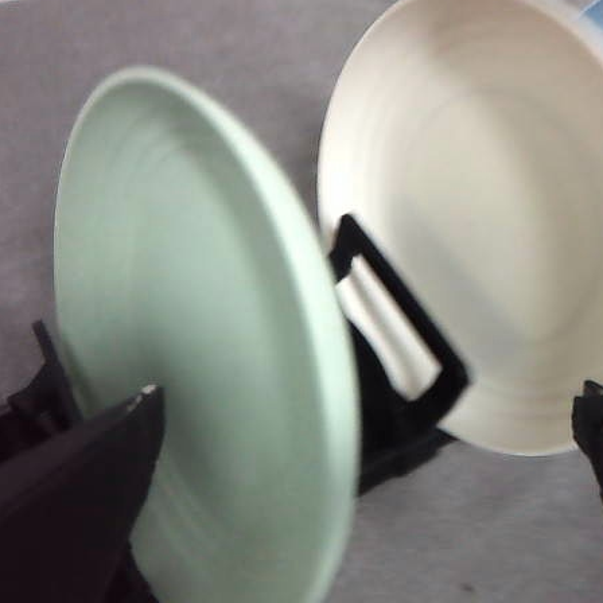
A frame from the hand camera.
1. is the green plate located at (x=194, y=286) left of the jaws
Yes.
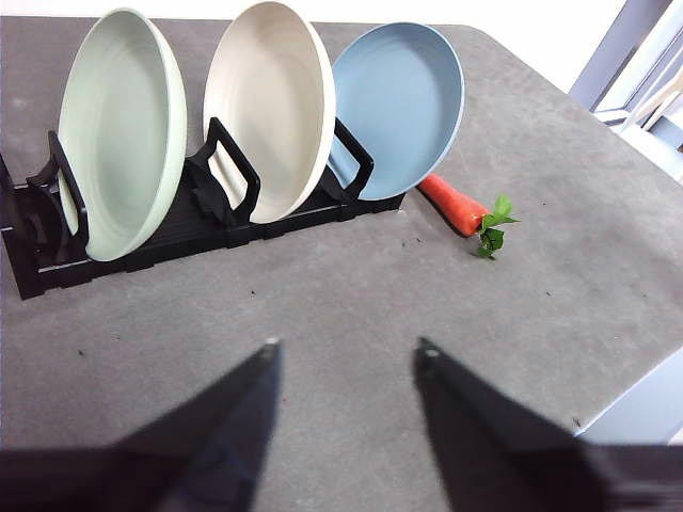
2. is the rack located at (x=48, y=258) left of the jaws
Yes.
